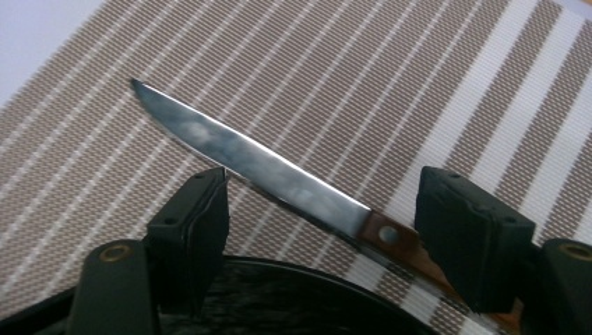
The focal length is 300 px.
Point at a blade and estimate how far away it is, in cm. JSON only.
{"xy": [212, 138], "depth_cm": 12.5}
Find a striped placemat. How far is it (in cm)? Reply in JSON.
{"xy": [379, 87], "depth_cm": 13.3}
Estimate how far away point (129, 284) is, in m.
0.05
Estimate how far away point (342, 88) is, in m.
0.13
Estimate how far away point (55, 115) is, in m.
0.13
